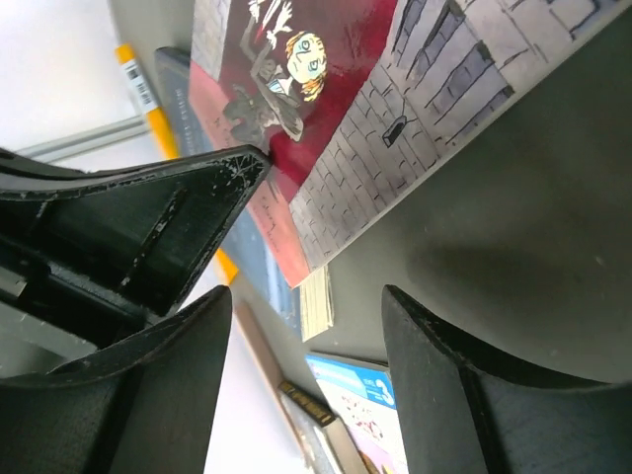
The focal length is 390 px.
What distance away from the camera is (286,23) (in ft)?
0.41

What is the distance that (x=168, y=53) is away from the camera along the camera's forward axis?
0.958ft

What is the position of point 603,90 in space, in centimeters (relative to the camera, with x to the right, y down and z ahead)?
(5.2, -2.7, 6.9)

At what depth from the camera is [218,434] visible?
0.72 metres

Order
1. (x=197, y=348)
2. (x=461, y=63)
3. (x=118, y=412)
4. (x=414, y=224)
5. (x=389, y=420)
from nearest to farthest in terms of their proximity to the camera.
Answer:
(x=118, y=412) → (x=461, y=63) → (x=197, y=348) → (x=414, y=224) → (x=389, y=420)

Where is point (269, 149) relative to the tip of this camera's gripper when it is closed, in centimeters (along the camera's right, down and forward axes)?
(-1.7, -5.9, 1.8)

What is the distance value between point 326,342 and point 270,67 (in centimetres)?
19.9

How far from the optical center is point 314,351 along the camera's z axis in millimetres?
324

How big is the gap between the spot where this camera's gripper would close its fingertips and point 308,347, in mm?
199

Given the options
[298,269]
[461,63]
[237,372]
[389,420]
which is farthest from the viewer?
[237,372]

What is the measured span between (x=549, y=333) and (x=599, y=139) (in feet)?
0.18

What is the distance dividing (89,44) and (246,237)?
1.593 ft

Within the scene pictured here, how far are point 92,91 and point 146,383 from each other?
28.45 inches

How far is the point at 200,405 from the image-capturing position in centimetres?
10.7

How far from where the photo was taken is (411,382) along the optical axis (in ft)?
0.35

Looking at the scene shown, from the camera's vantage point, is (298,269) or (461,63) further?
(298,269)

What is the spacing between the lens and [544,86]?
0.08 m

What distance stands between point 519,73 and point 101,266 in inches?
6.15

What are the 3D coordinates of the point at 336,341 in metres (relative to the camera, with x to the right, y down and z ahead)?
(0.014, 0.069, 0.263)

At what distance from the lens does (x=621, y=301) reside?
82mm

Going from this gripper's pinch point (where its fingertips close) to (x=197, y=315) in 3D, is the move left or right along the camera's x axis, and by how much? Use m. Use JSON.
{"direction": "left", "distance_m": 0.029}

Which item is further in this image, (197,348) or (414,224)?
(414,224)

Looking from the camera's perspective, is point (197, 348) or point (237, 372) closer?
point (197, 348)

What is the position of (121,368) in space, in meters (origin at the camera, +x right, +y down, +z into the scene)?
(-0.036, 0.024, 0.071)

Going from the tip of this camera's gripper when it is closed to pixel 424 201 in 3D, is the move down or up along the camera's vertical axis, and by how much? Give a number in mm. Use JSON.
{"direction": "up", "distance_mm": 33}

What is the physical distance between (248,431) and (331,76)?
75.6cm

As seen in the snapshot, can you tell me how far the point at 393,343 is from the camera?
0.13 m
